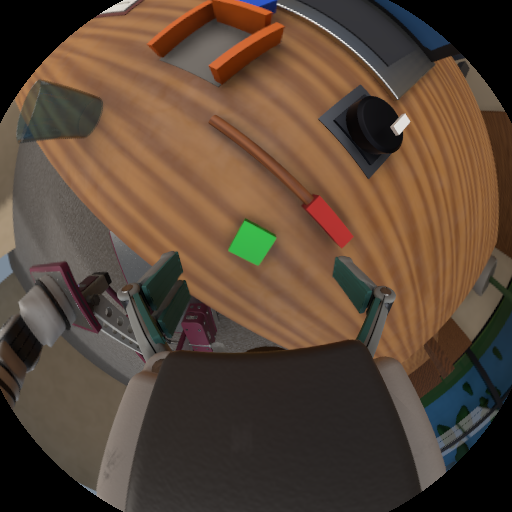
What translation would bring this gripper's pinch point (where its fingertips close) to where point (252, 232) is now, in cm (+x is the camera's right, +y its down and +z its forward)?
(-0.7, -4.0, 7.3)

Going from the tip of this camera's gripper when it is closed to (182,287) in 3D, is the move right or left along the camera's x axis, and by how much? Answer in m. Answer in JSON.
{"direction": "left", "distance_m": 0.060}

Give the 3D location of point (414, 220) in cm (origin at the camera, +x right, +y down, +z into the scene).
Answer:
(27.7, -6.2, 21.0)

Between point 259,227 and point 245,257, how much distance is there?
42mm

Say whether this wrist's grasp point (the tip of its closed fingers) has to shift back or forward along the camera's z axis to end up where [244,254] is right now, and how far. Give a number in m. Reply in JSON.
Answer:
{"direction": "forward", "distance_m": 0.086}

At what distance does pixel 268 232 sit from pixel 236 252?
47 millimetres

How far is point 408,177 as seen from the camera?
0.588 ft

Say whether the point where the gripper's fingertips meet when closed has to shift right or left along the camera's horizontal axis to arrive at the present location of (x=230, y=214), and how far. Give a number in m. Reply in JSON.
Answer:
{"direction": "left", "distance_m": 0.034}

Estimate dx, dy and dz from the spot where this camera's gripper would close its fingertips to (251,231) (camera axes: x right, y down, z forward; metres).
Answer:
(-0.008, -0.041, 0.073)

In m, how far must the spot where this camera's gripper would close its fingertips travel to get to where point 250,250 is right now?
0.086

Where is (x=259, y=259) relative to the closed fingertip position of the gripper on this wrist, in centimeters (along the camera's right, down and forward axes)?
(0.2, -0.8, 8.9)

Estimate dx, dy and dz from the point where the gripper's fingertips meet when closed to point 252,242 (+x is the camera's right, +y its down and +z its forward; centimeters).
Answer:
(-0.7, -2.9, 7.9)

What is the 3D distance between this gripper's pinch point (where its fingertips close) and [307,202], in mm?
107

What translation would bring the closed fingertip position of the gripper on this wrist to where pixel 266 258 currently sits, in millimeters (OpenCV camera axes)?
(12, -9, 104)

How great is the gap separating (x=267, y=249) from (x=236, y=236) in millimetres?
42

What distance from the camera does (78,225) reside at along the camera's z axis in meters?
0.914

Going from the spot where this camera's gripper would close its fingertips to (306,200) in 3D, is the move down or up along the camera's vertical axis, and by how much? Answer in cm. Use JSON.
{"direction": "up", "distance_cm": 7.5}

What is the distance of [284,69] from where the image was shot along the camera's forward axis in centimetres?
12.4

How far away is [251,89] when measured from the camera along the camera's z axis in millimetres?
139

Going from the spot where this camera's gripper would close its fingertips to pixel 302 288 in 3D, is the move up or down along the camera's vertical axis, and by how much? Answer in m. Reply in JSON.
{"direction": "down", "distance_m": 0.038}
